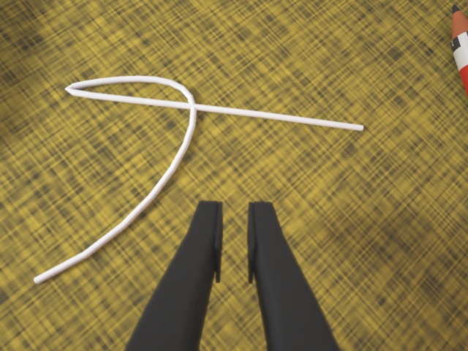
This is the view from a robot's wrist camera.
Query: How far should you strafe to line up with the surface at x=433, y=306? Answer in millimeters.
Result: 100 mm to the right, more or less.
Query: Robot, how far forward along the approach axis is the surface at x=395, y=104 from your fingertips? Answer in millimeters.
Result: 84 mm or so.
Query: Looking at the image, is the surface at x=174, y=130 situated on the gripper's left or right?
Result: For the surface at x=174, y=130, it's left.
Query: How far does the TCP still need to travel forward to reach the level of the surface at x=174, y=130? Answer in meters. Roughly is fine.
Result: 0.06 m more.
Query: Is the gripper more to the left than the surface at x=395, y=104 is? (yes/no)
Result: yes
